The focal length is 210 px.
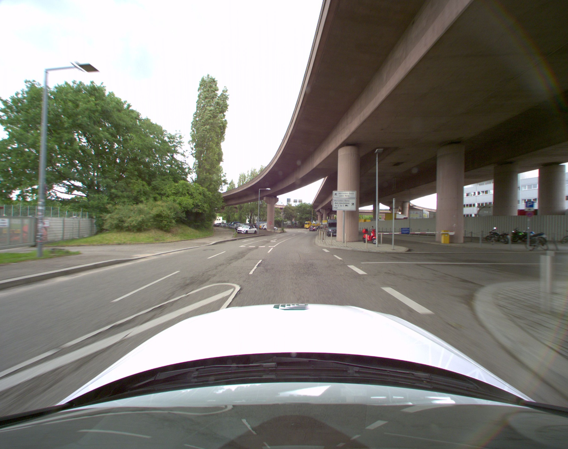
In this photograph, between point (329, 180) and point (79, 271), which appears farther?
point (329, 180)

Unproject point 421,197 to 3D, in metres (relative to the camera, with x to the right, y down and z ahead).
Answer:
(36.27, -6.92, 57.87)

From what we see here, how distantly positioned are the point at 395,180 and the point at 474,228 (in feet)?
81.6

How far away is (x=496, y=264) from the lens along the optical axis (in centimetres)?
917

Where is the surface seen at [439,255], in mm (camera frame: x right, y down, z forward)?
(8308, 1762, 11682)

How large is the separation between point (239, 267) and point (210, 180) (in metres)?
27.5

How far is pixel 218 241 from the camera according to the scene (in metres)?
21.6

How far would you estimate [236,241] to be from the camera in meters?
23.0

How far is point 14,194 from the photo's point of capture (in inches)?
904

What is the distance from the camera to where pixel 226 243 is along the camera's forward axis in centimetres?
2058

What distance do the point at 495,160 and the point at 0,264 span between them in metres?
40.4

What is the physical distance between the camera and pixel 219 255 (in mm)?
11719

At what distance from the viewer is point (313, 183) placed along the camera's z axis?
129 feet

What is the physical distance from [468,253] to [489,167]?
22449mm

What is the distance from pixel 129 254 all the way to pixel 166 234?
388 inches

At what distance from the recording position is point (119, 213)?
18811 mm

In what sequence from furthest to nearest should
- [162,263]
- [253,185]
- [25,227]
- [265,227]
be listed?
[265,227] > [253,185] > [25,227] > [162,263]

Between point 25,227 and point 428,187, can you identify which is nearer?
point 25,227

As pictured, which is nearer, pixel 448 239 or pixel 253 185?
pixel 448 239

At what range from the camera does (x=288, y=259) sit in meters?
10.0

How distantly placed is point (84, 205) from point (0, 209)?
55.9 feet

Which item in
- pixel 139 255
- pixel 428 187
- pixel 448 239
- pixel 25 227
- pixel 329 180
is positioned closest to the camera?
pixel 139 255

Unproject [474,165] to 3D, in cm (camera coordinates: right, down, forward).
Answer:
(2497, -759, 2837)
